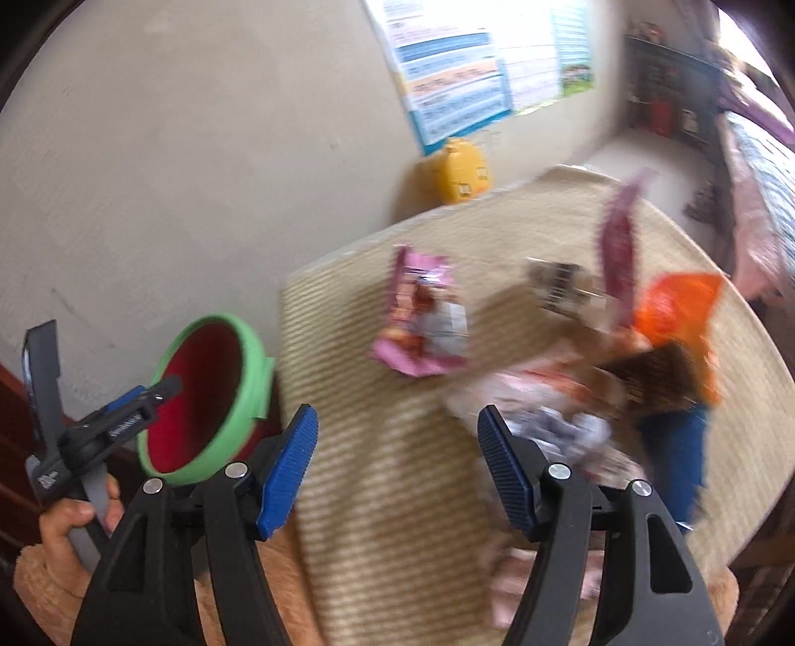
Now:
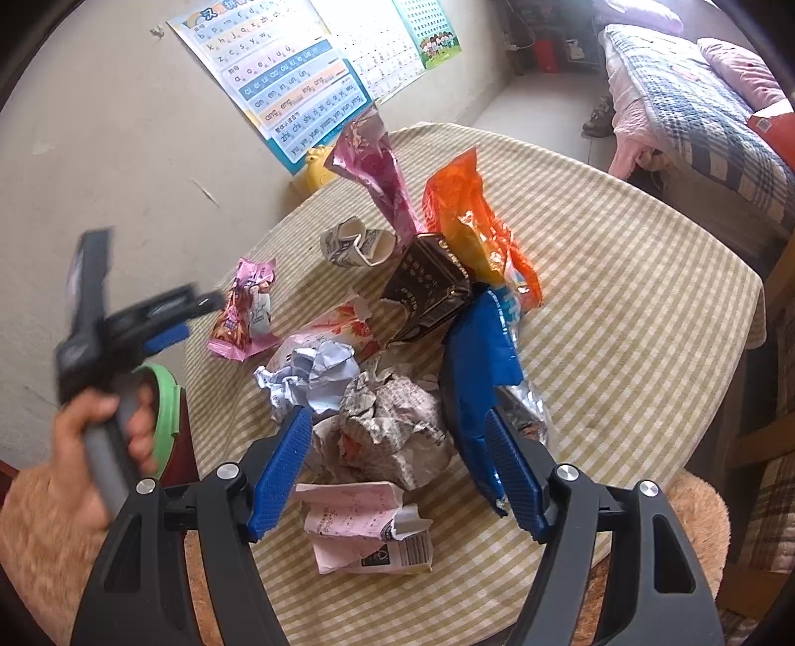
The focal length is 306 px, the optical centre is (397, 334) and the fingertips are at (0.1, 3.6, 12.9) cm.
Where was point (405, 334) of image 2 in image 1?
[624, 413]
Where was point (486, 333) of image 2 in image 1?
[700, 443]
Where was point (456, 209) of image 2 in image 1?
[700, 326]
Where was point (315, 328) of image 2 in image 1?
[528, 375]
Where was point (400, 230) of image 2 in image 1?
[623, 305]
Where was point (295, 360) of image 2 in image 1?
[538, 420]
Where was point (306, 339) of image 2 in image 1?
[521, 385]
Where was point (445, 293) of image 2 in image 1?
[684, 401]
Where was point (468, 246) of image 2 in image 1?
[702, 364]
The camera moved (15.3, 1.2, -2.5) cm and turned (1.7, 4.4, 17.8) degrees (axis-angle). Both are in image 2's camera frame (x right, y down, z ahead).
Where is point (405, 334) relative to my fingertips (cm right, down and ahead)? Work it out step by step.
Same point in image 1: (624, 413)
Lens distortion: too large to triangulate
Estimated depth ≈ 20.1 cm
Right of the camera = (x - centre x) · depth / focal length = (405 - 397) · 20.1 / 306 = 0.5 cm
Down from the camera = (y - centre y) · depth / focal length = (334 - 334) · 20.1 / 306 = 0.0 cm
Offset = (right, down, depth) - fingertips = (0.5, 0.0, 20.1) - (0.1, 3.6, 12.9) = (0.4, -3.6, 7.2) cm
Between the fingers? no
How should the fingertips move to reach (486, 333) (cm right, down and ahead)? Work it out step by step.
Same point in image 1: (700, 443)
Lens distortion: too large to triangulate
Estimated depth ≈ 15.5 cm
Right of the camera = (x - centre x) · depth / focal length = (486 - 397) · 15.5 / 306 = 4.5 cm
Down from the camera = (y - centre y) · depth / focal length = (333 - 334) · 15.5 / 306 = -0.1 cm
Offset = (right, down, depth) - fingertips = (4.5, -0.1, 15.5) - (0.1, 3.6, 12.9) = (4.4, -3.7, 2.6) cm
Between the fingers? no
